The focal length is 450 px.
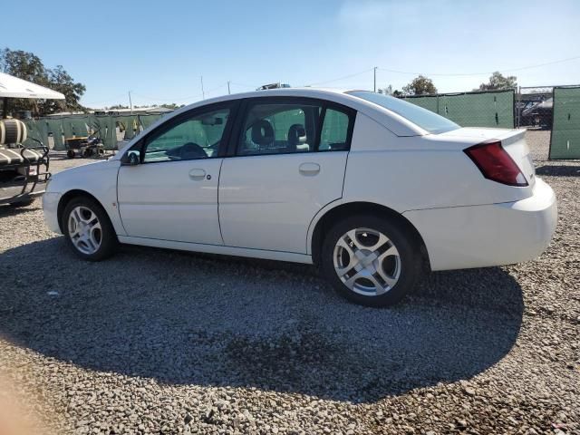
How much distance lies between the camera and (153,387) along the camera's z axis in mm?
2648

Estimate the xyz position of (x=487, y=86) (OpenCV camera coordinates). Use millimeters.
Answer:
(32408, -21531, 73562)

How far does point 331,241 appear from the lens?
358 cm

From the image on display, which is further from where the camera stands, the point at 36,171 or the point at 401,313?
the point at 36,171

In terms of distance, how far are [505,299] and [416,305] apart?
2.42ft

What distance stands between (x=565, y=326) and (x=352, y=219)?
1.67 metres

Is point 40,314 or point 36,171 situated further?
point 36,171

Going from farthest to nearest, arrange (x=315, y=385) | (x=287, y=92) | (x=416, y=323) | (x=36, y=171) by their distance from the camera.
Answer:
(x=36, y=171)
(x=287, y=92)
(x=416, y=323)
(x=315, y=385)

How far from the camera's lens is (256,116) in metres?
3.99

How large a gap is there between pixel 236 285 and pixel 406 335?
65.3 inches

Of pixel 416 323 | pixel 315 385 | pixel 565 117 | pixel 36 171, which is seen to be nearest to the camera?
pixel 315 385

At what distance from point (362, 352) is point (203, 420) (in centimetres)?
111

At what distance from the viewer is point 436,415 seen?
2328 mm

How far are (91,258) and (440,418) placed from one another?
13.0ft

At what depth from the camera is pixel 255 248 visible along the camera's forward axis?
13.0 feet

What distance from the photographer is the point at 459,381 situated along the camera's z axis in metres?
2.60

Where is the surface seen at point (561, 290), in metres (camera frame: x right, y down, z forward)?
(2.25, 0.61, 3.71)

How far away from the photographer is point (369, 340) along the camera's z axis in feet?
10.1

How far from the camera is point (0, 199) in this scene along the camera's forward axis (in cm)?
733

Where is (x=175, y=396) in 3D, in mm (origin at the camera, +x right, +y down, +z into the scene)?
(-655, 1022, 2555)

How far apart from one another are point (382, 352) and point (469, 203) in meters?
1.17

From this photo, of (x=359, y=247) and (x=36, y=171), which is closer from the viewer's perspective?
(x=359, y=247)

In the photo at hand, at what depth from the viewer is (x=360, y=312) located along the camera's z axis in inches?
138
